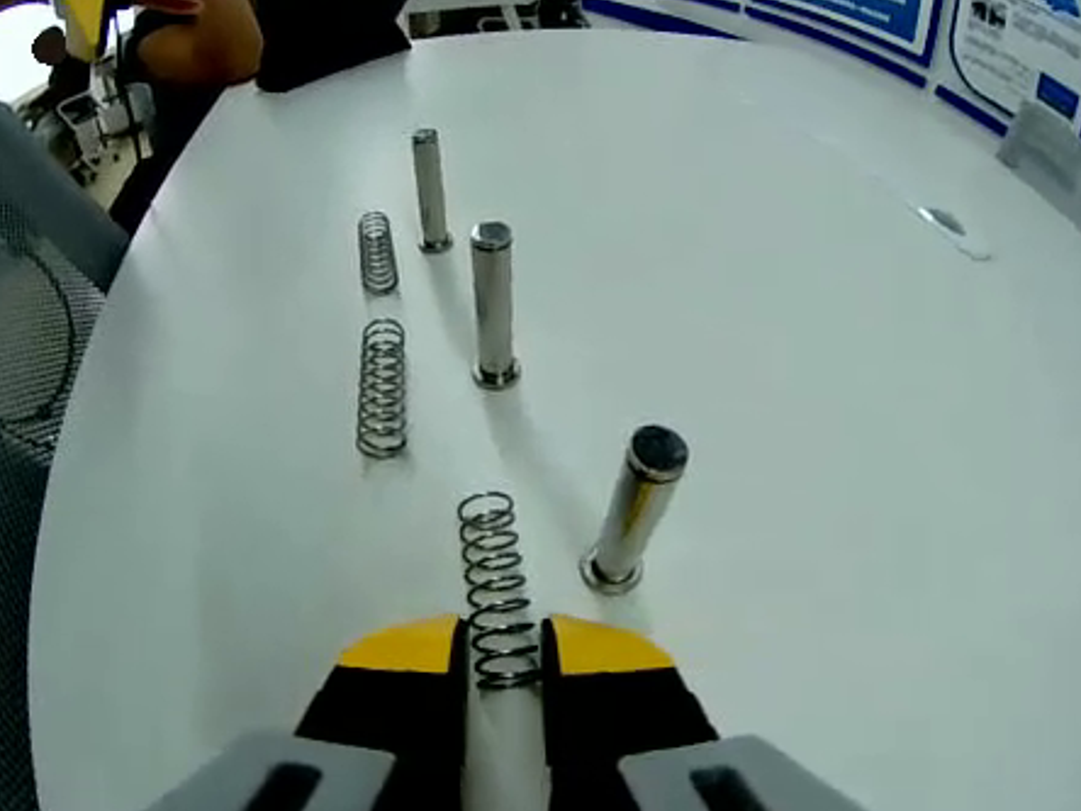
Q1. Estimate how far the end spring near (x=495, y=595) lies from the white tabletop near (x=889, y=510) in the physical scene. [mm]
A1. 134 mm.

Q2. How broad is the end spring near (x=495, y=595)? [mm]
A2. 16 mm.

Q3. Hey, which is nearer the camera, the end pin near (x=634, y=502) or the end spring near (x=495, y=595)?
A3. The end pin.

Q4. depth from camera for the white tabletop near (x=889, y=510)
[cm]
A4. 13.6 cm.

